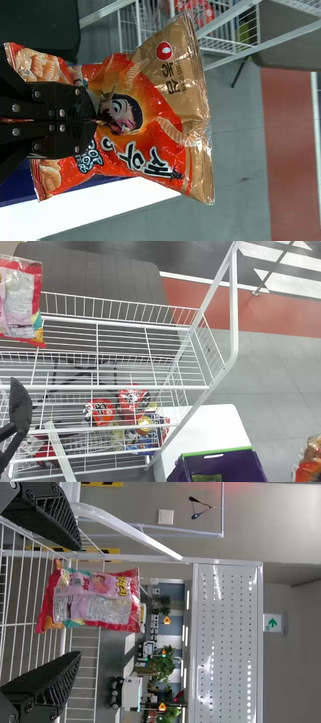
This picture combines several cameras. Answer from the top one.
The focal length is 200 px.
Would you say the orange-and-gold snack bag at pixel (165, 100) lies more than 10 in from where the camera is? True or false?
false
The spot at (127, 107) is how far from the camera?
167 mm
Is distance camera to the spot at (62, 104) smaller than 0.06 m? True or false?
false
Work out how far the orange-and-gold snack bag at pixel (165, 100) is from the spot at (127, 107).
33 mm
